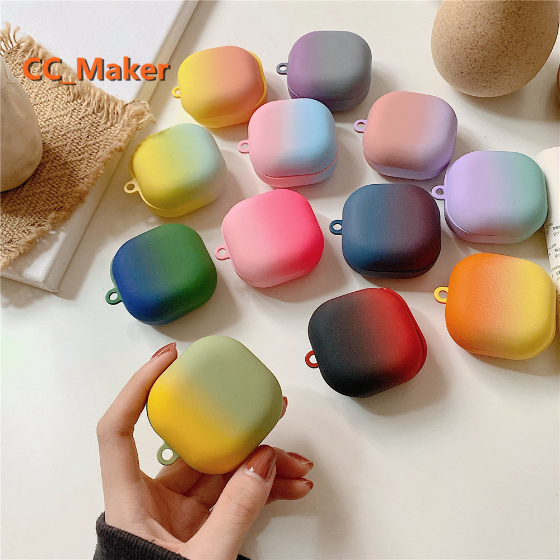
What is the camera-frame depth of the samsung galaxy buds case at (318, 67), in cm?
35.7
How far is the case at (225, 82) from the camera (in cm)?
35.9
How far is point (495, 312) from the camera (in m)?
0.273
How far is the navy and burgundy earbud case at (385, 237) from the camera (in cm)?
31.0
